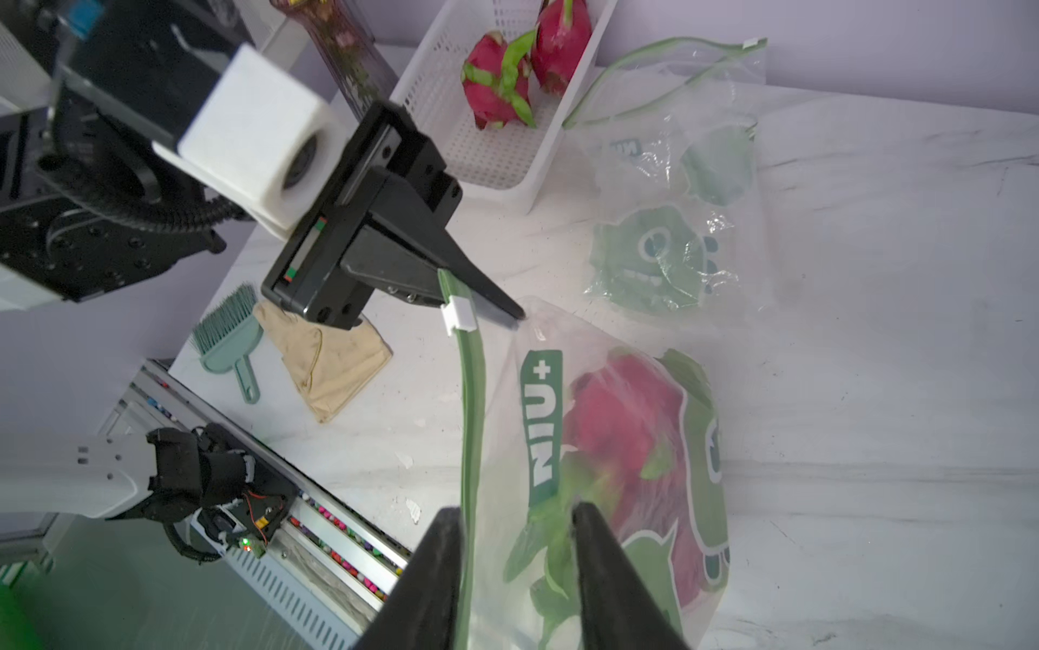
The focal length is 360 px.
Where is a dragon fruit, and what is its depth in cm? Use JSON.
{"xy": [495, 69], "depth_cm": 49.9}
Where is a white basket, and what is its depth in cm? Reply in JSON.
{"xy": [499, 161], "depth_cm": 57.2}
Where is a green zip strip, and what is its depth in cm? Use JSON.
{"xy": [471, 436], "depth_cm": 11.1}
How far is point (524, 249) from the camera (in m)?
0.522
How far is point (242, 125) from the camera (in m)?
0.087
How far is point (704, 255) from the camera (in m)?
0.455
